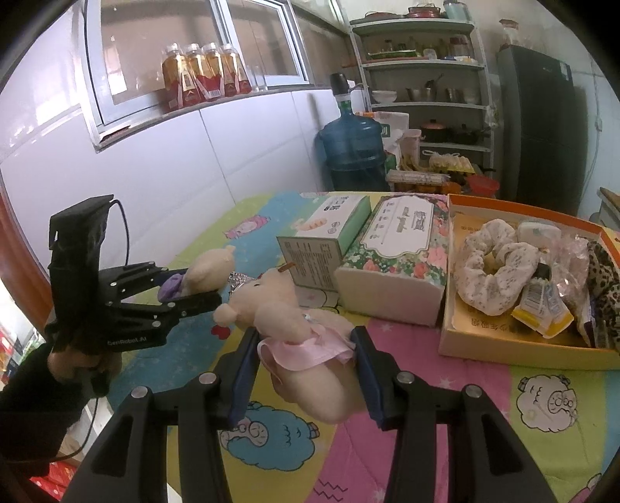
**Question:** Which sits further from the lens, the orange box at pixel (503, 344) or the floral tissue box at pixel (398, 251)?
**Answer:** The floral tissue box sits farther back.

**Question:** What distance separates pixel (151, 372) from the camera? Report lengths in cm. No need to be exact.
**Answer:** I'd say 20 centimeters.

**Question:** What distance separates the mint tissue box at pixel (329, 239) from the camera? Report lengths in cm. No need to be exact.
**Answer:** The camera is 19 centimeters from the mint tissue box at pixel (329, 239).

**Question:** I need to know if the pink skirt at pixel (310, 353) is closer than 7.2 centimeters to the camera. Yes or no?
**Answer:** no

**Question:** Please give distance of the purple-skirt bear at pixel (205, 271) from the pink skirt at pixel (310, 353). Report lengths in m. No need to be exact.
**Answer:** 0.12 meters

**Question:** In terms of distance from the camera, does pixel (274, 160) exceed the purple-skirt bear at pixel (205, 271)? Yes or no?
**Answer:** yes

